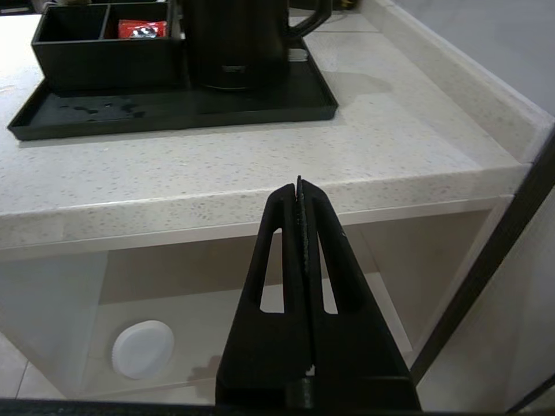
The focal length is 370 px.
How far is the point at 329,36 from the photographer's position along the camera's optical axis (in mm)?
591

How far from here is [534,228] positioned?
0.416 m

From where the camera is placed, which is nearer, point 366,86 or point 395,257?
point 366,86

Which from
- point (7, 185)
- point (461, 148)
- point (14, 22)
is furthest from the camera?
point (14, 22)

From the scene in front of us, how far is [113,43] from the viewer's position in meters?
0.425

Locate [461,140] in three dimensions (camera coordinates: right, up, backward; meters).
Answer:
(0.196, 0.072, -0.403)

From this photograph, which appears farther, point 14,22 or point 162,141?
point 14,22

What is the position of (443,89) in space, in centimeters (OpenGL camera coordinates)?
(21.0, 15.0, -48.0)

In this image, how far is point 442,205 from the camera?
1.294 feet

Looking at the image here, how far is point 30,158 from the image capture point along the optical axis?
35.2 centimetres

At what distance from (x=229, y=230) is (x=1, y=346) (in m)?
1.150

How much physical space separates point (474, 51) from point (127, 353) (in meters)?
0.639

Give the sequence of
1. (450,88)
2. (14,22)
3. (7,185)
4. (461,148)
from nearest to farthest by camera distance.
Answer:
(7,185)
(461,148)
(450,88)
(14,22)

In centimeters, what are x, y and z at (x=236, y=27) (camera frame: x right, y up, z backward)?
(-4.7, 20.6, -42.6)

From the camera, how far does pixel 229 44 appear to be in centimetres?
43.8

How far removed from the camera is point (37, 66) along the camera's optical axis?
47.2cm

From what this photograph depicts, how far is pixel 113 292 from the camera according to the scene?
0.675m

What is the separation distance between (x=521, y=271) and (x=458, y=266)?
69 mm

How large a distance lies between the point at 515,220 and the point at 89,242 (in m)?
0.449

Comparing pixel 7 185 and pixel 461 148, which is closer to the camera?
pixel 7 185

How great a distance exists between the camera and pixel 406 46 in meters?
0.560

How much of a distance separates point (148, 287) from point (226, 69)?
1.397 ft

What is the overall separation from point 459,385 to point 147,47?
665 millimetres
